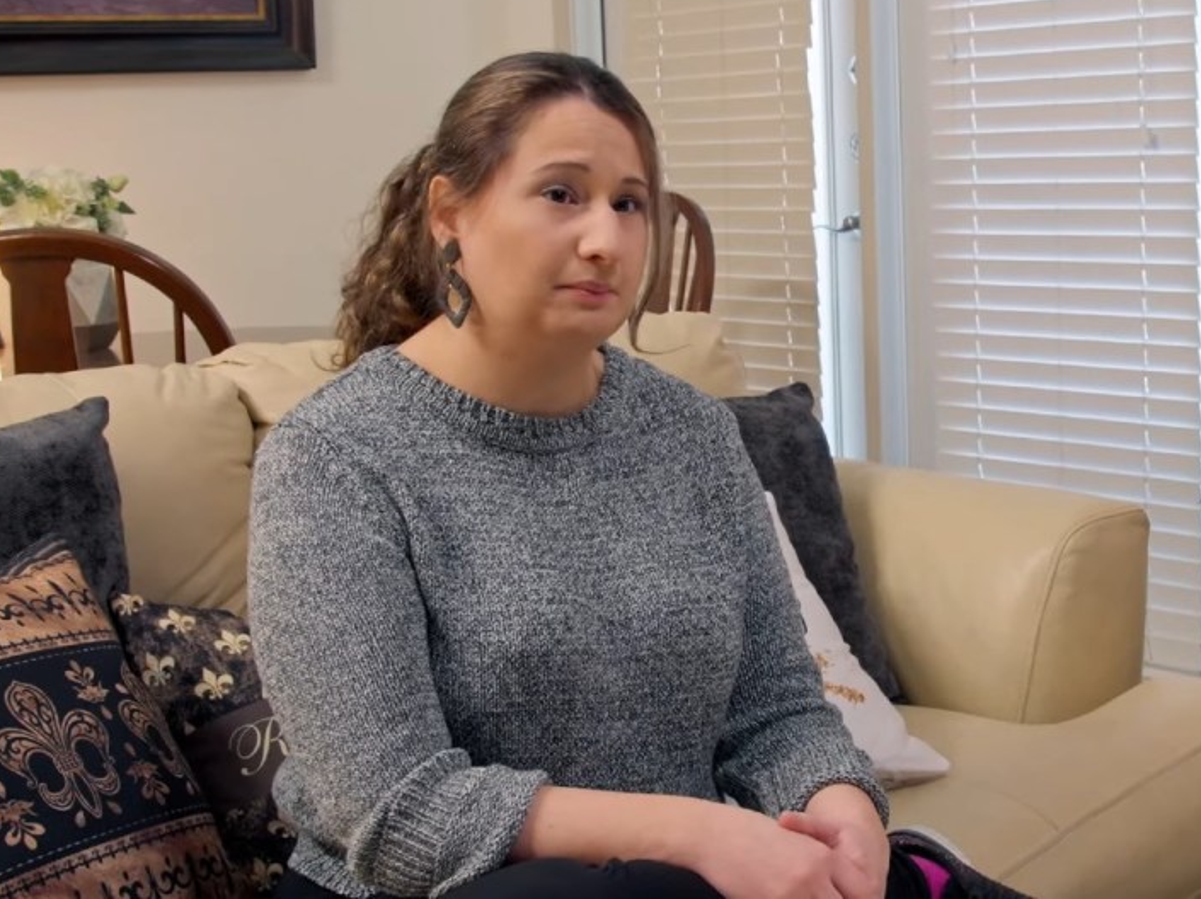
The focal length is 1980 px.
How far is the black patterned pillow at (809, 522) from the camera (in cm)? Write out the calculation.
Endpoints: (765, 392), (902, 701)
True size ≈ 38.3 cm
Apparent size = √((902 − 765)² + (701 − 392)²) = 338 px
Depth = focal length × true size / apparent size = 1980 × 38.3 / 338 = 224.4 cm
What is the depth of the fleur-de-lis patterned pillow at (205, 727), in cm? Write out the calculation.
Endpoints: (121, 594), (268, 891)
True size ≈ 27.9 cm
Apparent size = √((268 − 121)² + (891 − 594)²) = 331 px
Depth = focal length × true size / apparent size = 1980 × 27.9 / 331 = 166.9 cm
